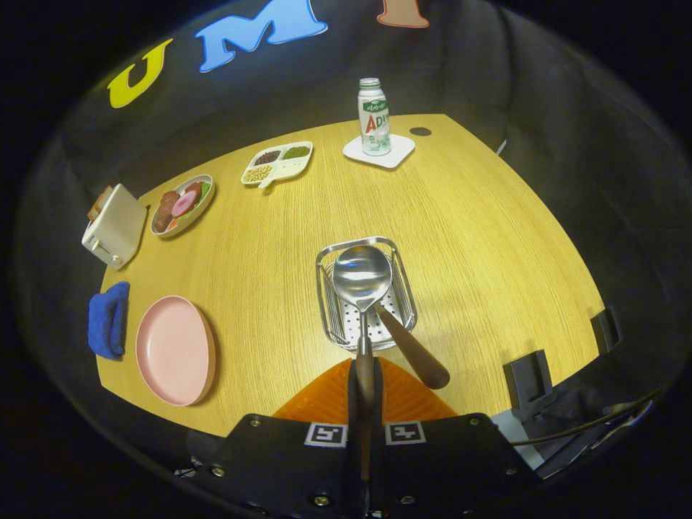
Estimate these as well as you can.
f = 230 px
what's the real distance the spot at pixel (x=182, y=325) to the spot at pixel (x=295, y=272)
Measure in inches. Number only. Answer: 8.8
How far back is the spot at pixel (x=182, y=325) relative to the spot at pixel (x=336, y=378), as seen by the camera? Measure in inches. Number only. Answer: 7.0
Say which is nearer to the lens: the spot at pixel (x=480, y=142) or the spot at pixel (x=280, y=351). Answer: spot at pixel (x=280, y=351)
